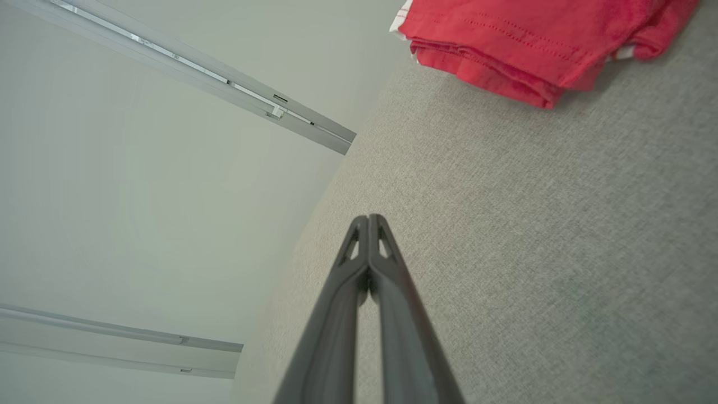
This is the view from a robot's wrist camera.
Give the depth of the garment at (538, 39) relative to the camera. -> 14.3cm
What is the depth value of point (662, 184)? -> 11.7cm
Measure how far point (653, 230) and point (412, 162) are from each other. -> 18.8cm
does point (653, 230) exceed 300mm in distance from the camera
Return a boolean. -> false
